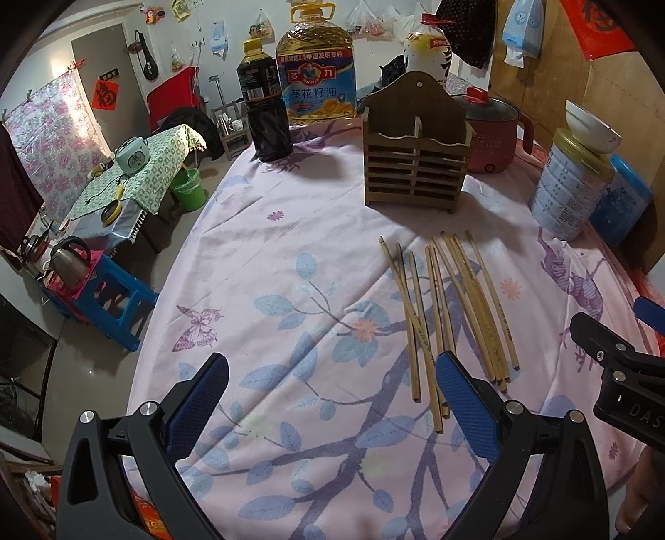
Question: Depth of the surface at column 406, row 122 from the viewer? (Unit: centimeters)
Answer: 29.7 cm

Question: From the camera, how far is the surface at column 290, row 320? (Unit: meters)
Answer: 0.275 m

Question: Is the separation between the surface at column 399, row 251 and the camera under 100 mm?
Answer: no

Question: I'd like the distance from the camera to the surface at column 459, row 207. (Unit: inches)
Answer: 14.2 in

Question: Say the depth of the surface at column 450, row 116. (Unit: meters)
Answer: 0.275 m

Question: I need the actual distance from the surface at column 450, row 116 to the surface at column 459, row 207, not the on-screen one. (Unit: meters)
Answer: 0.146 m

